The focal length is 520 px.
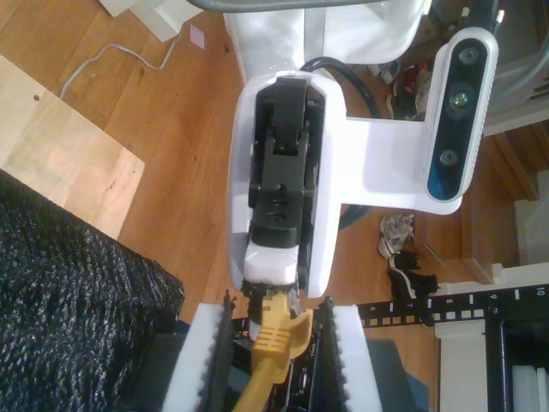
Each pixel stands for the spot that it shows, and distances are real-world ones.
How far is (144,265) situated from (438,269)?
282.9 centimetres

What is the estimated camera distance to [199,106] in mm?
2142

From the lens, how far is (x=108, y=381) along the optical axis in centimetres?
58.8

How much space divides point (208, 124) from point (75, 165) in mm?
1462

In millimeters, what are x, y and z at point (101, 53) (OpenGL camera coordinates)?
(-607, 511, -1785)

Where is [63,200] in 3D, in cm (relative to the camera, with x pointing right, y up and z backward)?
(-29.3, 0.6, -71.2)

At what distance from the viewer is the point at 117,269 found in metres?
0.618

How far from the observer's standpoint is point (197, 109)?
2128 millimetres

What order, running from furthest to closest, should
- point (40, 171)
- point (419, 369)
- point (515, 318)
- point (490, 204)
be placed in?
point (490, 204) > point (419, 369) > point (40, 171) > point (515, 318)

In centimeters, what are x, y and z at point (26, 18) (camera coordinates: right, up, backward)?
(-76.9, 56.2, -158.7)

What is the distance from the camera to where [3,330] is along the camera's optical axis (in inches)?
20.03

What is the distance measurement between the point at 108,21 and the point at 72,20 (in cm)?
14.9

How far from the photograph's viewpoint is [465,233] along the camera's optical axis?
3270 mm

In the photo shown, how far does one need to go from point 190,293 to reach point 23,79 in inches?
52.03

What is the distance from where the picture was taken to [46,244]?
1.824 feet

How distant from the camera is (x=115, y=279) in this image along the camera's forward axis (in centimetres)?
61.3

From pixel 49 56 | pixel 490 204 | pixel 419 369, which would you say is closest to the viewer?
pixel 49 56

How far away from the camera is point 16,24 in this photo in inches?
61.31

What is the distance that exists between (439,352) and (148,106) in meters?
2.173

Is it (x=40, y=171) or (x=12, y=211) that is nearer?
(x=12, y=211)

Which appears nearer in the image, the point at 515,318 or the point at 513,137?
the point at 515,318

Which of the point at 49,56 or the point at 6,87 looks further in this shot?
the point at 49,56

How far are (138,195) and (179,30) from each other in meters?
0.675
